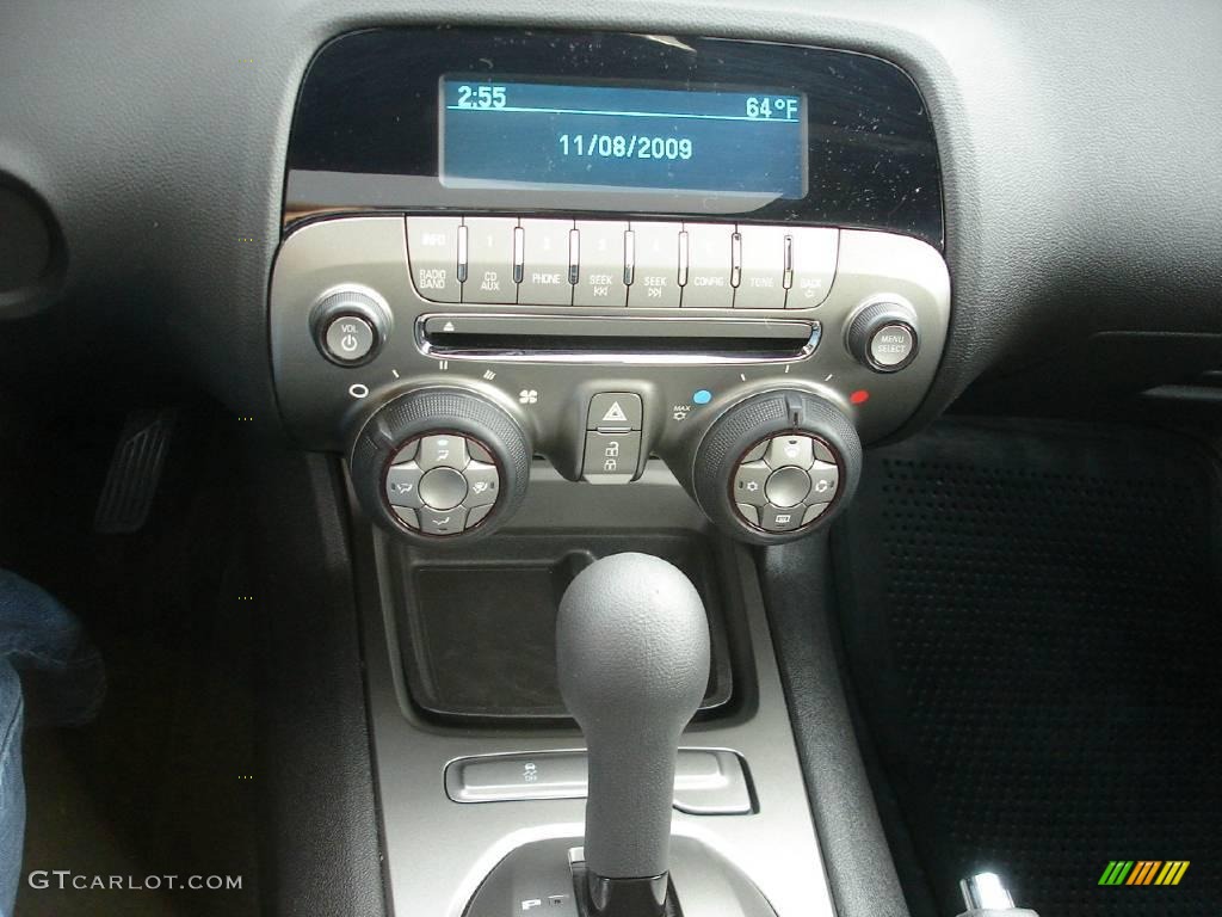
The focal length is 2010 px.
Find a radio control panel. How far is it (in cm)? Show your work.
Location: (603, 325)
Endpoints: (270, 320), (945, 325)
Apparent size = sqrt((945 - 270)^2 + (325 - 320)^2) = 675 px
Physical size: about 23.7 cm
Distance = focal length * physical size / apparent size = 2010 * 23.7 / 675 = 70.6 cm
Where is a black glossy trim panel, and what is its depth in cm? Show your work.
Location: (401, 125)
Endpoints: (298, 111), (933, 141)
Apparent size = sqrt((933 - 298)^2 + (141 - 111)^2) = 636 px
Physical size: about 21.8 cm
Distance = focal length * physical size / apparent size = 2010 * 21.8 / 636 = 68.9 cm
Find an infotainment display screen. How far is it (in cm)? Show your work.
Location: (622, 137)
Endpoints: (443, 130), (806, 145)
Apparent size = sqrt((806 - 443)^2 + (145 - 130)^2) = 363 px
Physical size: about 12.5 cm
Distance = focal length * physical size / apparent size = 2010 * 12.5 / 363 = 69.2 cm
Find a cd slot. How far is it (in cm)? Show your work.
Location: (615, 340)
Endpoints: (417, 337), (816, 340)
Apparent size = sqrt((816 - 417)^2 + (340 - 337)^2) = 399 px
Physical size: about 14.1 cm
Distance = focal length * physical size / apparent size = 2010 * 14.1 / 399 = 71.0 cm
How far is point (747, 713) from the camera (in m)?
0.804
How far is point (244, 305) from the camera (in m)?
0.700
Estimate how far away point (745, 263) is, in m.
0.697
